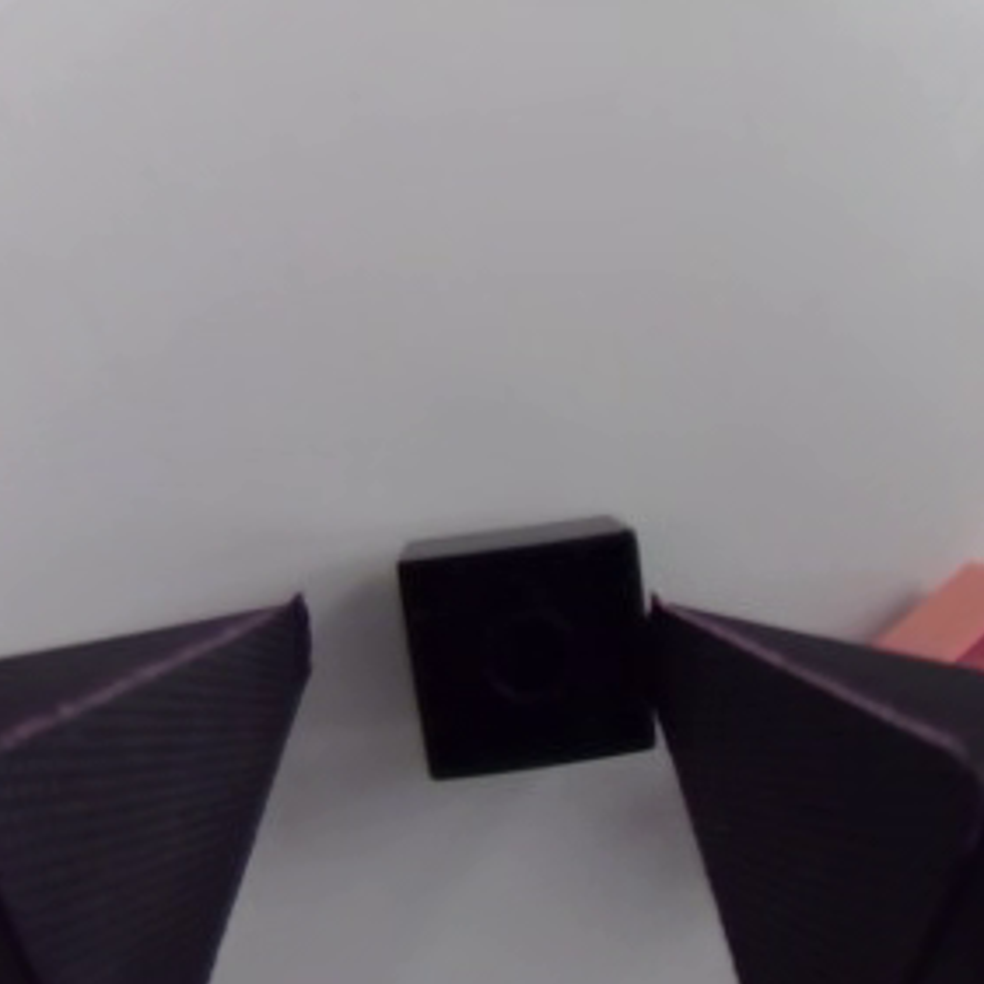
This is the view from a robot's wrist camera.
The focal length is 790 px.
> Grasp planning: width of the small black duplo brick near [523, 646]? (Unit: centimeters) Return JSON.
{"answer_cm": 3.2}
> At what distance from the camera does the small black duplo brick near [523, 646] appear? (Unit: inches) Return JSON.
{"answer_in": 4.0}
